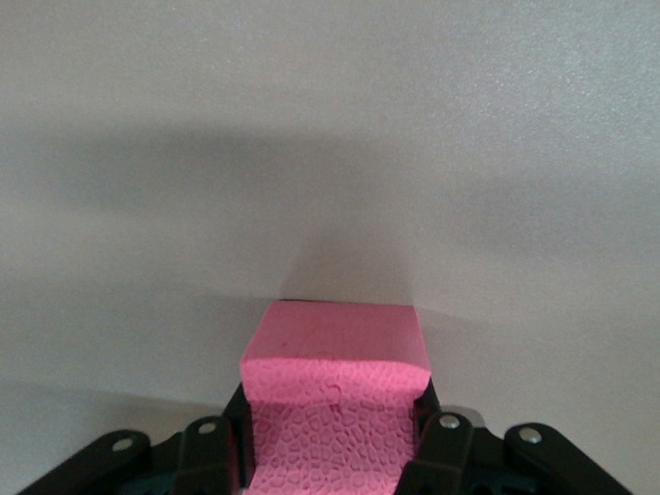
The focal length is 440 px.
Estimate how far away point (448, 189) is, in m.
0.171
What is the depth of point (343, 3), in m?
0.158
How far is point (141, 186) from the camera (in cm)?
17.8
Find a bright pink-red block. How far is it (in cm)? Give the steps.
Location: (335, 374)
Endpoints: (247, 398), (416, 398)
Size in the image = 416 - 247 = 169 px
True size ~ 5.0 cm
Distance from the camera = focal length * true size / size in the image = 440 * 5.0 / 169 = 13.0 cm
